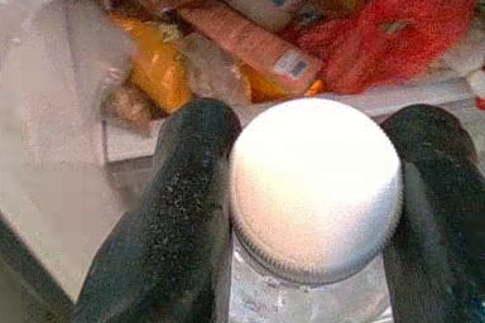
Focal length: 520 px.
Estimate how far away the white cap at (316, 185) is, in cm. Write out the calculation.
Physical size ≈ 3.0 cm
Edge pixels: (316, 99), (316, 284)
Size in the image = 284 − 99 = 185 px
Depth = focal length × physical size / size in the image = 520 × 3.0 / 185 = 8.4 cm
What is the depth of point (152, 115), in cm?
49.2
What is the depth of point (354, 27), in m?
0.50
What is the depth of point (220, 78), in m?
0.49
